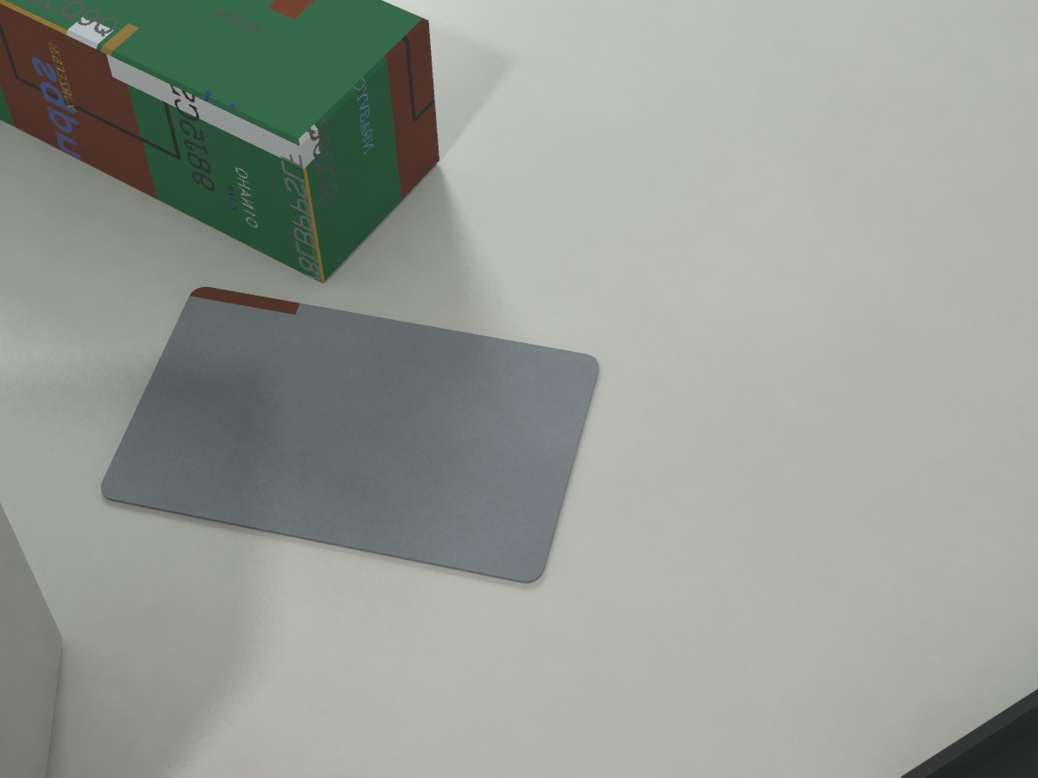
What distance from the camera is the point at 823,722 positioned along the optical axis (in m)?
0.298

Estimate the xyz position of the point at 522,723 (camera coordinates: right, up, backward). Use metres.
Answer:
(0.001, -0.057, -0.299)

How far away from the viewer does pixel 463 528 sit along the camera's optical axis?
1.057ft

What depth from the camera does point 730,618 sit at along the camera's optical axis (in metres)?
0.311

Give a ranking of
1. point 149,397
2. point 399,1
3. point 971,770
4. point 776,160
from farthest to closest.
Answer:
point 399,1 → point 776,160 → point 149,397 → point 971,770

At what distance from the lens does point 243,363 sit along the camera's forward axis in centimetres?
34.7

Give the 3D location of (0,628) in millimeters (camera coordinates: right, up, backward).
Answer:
(-81, -37, -272)

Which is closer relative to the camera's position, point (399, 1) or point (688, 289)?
point (688, 289)

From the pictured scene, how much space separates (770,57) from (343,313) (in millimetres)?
120

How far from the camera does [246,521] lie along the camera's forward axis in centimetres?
32.4

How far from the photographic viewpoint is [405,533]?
0.322 meters

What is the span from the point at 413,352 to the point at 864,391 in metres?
0.089

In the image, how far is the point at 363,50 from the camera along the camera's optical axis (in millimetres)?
343

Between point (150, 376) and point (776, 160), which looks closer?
point (150, 376)

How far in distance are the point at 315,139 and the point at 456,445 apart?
0.064 metres

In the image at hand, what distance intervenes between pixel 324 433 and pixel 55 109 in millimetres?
99

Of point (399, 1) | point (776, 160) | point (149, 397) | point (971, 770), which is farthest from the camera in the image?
point (399, 1)

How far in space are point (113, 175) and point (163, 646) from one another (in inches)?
4.65

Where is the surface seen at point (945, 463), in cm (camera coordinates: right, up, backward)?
(8.1, -1.4, -33.0)

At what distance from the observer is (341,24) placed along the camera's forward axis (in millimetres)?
348

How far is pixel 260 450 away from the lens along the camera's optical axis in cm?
33.4

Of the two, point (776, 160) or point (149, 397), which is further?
point (776, 160)

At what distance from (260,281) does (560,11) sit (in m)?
0.105
